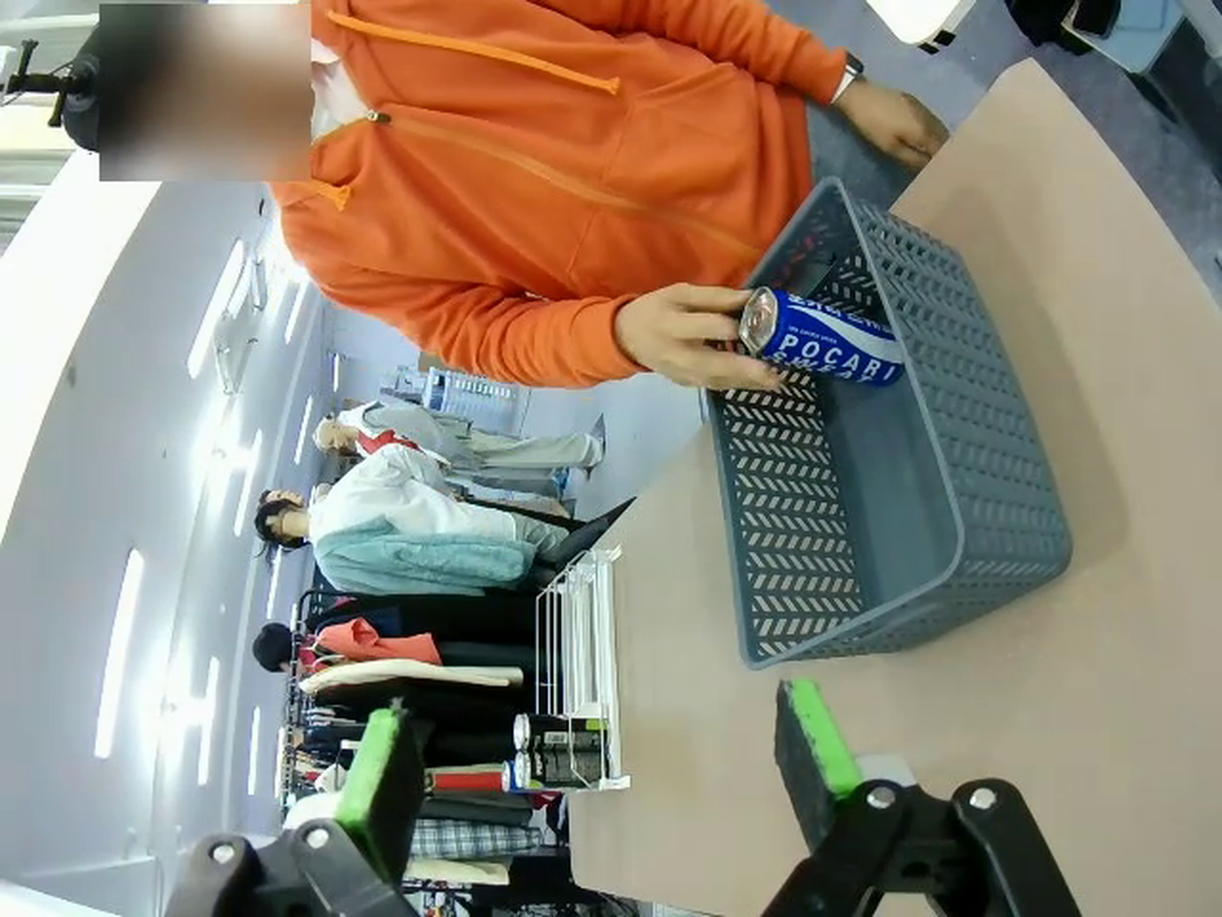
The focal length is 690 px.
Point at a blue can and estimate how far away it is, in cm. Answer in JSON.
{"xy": [787, 329], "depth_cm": 48.9}
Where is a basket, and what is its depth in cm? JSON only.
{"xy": [892, 511], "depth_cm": 53.0}
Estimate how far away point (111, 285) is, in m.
2.649
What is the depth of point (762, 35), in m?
0.583
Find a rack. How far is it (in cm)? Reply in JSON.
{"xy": [575, 610], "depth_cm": 134.1}
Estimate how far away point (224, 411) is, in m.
4.022
